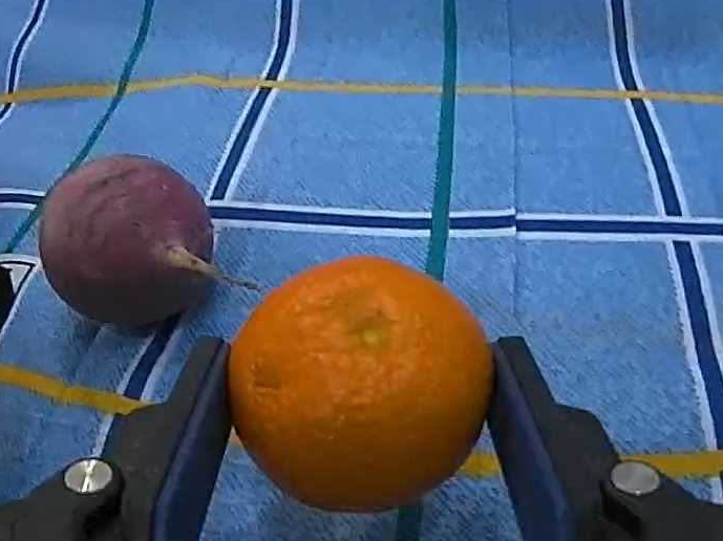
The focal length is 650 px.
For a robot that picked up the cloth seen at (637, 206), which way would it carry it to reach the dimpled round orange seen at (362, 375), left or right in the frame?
left
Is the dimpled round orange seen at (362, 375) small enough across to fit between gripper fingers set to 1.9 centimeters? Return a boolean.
false
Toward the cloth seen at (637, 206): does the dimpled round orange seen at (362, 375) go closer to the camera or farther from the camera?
farther
